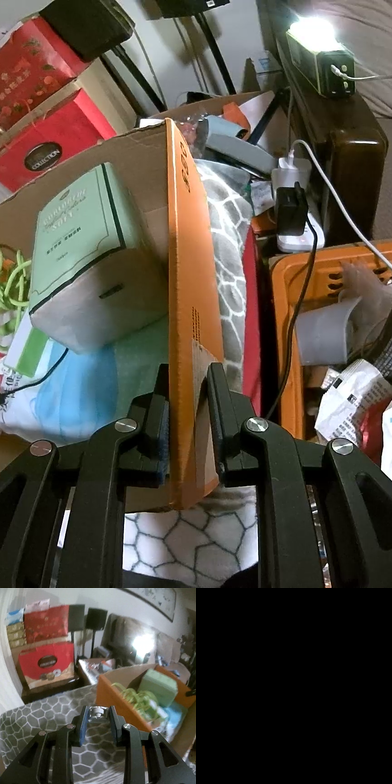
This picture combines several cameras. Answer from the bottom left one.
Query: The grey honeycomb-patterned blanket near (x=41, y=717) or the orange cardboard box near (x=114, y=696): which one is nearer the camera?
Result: the orange cardboard box
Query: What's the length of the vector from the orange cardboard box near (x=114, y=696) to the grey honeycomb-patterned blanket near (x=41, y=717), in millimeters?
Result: 188 millimeters
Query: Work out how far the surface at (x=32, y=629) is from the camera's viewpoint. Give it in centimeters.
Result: 36.8 centimeters
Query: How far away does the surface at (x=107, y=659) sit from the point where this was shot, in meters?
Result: 0.825 meters
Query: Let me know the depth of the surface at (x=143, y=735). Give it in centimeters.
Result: 6.7 centimeters
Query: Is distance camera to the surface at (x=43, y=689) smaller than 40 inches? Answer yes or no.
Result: yes
